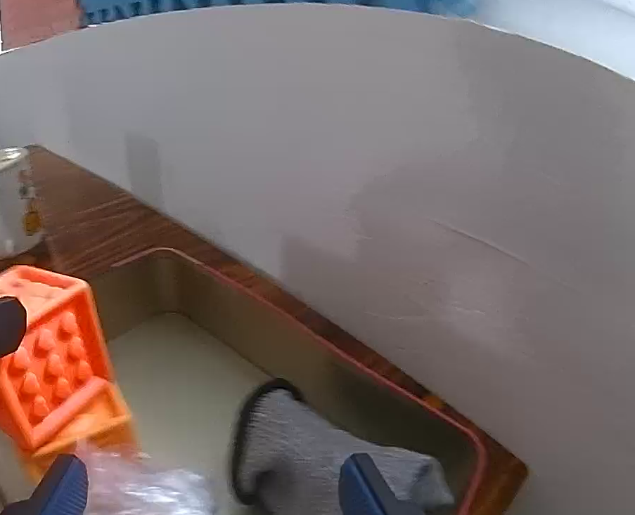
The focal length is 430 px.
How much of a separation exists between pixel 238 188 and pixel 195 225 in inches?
3.59

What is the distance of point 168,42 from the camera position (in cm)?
34.9

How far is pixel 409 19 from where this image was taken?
20.4cm

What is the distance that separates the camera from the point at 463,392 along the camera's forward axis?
0.26 meters

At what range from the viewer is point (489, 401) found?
9.57 inches

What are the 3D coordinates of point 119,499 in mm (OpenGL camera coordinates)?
(-73, -91, -132)

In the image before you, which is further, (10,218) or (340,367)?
(10,218)

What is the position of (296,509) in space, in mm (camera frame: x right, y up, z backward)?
(-4, -98, -150)

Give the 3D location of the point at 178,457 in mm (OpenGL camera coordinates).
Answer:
(-71, -105, -202)

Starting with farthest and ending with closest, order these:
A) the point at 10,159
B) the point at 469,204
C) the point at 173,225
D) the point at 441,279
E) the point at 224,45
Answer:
the point at 173,225 > the point at 10,159 > the point at 224,45 > the point at 441,279 > the point at 469,204

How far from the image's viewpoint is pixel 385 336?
0.29 m

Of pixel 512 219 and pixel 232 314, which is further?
pixel 232 314

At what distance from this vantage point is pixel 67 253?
1.233 ft

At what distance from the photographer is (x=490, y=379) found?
240 mm

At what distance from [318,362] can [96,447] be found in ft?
0.40

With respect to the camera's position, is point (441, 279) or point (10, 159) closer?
point (441, 279)

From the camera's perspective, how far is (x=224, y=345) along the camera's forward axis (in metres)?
0.28

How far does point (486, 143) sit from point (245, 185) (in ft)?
0.68

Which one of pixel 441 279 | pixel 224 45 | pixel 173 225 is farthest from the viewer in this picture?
pixel 173 225

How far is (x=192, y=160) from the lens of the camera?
0.39 m

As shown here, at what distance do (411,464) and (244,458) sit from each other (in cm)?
7.4

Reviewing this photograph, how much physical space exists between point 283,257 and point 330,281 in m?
0.05

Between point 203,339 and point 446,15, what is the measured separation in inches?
10.59
